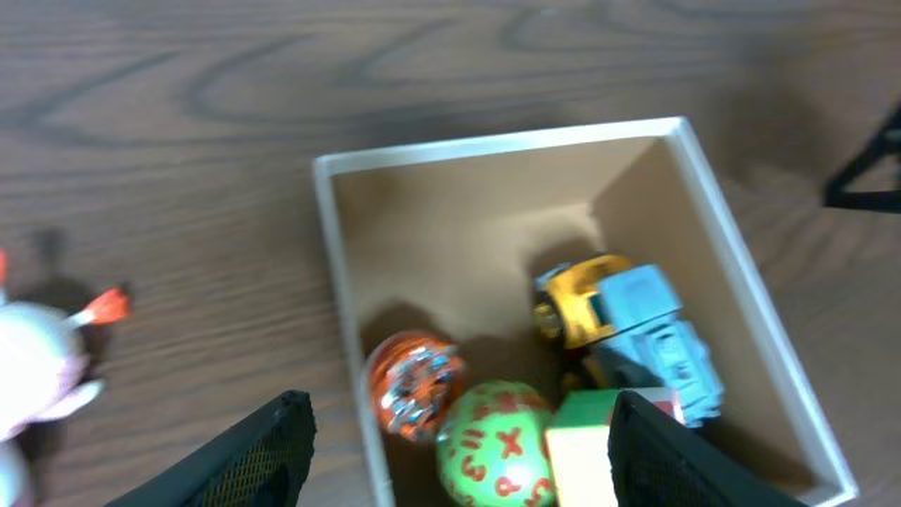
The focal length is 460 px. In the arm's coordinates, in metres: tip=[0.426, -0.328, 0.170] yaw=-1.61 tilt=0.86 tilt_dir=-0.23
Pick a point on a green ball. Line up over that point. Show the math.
Green ball: pixel (493, 451)
Spot straight below the gripper: (390, 427)
Gap right in the picture ≈ 0.040 m
Gap up in the picture ≈ -0.009 m
Picture right, in the arm's axes = (cos(yaw), sin(yaw)) = (cos(-1.61), sin(-1.61)) = (-0.039, -0.999)
Picture up, in the arm's axes = (-sin(yaw), cos(yaw)) = (0.999, -0.039)
Move = gap right · picture right + gap up · picture up = 0.040 · (-0.039, -0.999) + (-0.009) · (0.999, -0.039) = (-0.011, -0.040) m
Target = tip + move = (0.426, -0.328) + (-0.011, -0.040) = (0.415, -0.368) m
Distance to move = √((-0.011)² + (-0.040)²) = 0.041 m
Lined up before moving (within 0.02 m)? 0.041 ≥ 0.02, so no
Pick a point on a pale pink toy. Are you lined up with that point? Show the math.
Pale pink toy: pixel (42, 354)
Spot straight below the gripper: (390, 427)
Gap right in the picture ≈ -0.154 m
Gap up in the picture ≈ 0.027 m
Picture right, in the arm's axes = (cos(yaw), sin(yaw)) = (cos(-1.61), sin(-1.61)) = (-0.039, -0.999)
Picture up, in the arm's axes = (-sin(yaw), cos(yaw)) = (0.999, -0.039)
Move = gap right · picture right + gap up · picture up = -0.154 · (-0.039, -0.999) + 0.027 · (0.999, -0.039) = (0.033, 0.153) m
Target = tip + move = (0.426, -0.328) + (0.033, 0.153) = (0.459, -0.175) m
Distance to move = √(0.033² + 0.153²) = 0.157 m
Lined up (within 0.02 m)? 0.157 ≥ 0.02, so no
